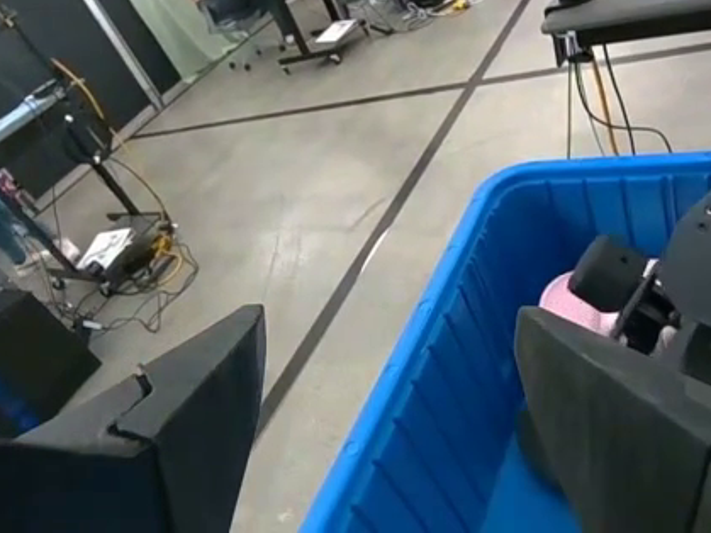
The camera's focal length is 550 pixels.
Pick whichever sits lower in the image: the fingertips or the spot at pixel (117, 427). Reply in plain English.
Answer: In the image, the spot at pixel (117, 427) appears lower than the fingertips.
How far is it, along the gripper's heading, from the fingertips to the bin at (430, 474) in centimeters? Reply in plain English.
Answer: The forward offset of the bin from the gripper's fingertips along the gripper's axis is 22.6 centimetres.
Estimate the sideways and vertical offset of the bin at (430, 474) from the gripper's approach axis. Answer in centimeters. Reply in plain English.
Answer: In the gripper frame, pointing the fingers straight at the bin at (430, 474) calls for a shift of 5.4 centimetres right and 25.3 centimetres down.
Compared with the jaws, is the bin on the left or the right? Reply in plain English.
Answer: Relative to the end effector, the bin falls on the right.
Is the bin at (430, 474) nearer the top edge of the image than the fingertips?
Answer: No.
